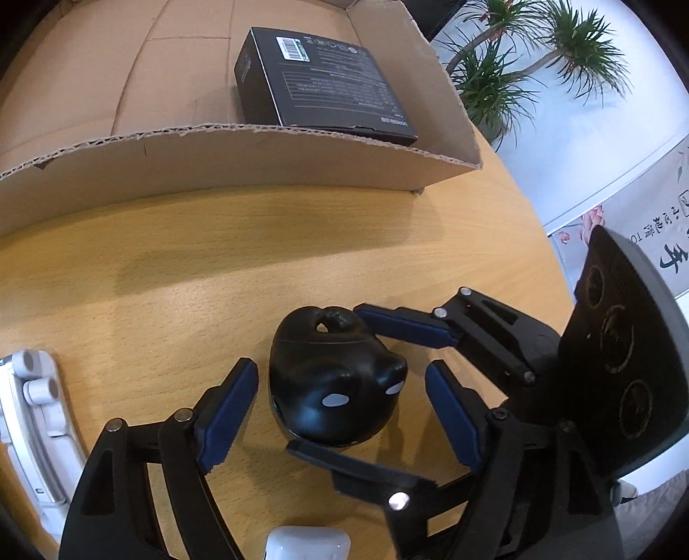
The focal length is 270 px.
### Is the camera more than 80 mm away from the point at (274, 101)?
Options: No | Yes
Yes

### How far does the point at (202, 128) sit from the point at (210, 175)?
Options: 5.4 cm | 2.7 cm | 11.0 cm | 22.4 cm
5.4 cm

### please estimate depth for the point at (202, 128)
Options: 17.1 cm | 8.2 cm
8.2 cm

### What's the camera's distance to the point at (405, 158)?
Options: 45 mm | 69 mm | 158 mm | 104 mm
158 mm

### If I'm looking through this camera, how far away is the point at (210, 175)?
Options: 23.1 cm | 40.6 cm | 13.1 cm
13.1 cm

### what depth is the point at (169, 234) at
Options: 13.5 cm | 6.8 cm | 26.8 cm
13.5 cm

